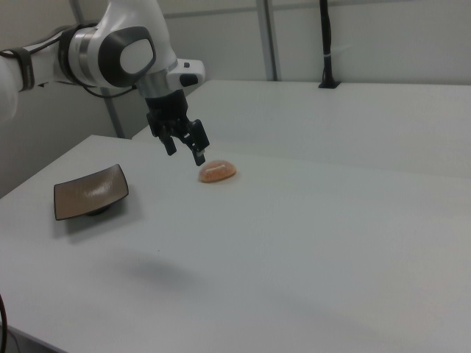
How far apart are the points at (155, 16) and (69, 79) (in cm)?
18.0
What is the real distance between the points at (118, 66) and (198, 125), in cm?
20.8
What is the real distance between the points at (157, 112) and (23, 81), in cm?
24.0
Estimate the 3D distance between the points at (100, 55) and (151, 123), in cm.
26.4
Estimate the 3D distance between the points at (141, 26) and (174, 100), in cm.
15.1
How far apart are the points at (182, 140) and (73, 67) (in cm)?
24.9
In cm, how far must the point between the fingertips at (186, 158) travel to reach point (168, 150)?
4.7
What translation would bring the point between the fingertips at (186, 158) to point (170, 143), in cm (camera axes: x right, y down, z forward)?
-3.6, -3.2, 1.3
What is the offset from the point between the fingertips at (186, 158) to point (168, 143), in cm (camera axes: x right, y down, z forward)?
-3.9, -3.2, 1.0
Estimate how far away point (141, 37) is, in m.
0.721
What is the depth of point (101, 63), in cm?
69.1
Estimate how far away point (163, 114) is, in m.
0.847
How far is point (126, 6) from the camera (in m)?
0.720
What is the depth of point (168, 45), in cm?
80.1
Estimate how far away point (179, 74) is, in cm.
80.6
